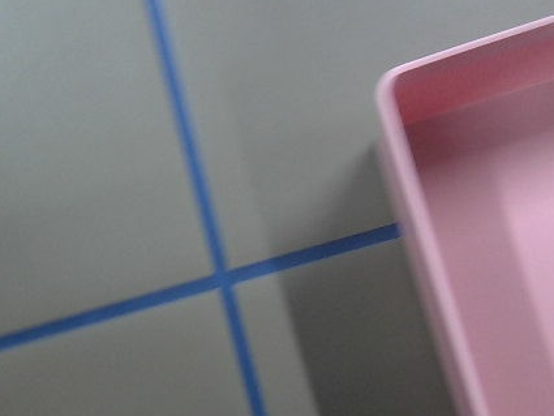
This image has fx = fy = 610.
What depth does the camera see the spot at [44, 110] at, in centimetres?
42.2 cm
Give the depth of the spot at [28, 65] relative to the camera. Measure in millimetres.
426 mm
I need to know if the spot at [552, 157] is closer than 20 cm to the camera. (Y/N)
N
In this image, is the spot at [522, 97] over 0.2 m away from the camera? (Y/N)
Y
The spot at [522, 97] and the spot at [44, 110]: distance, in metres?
0.323 m
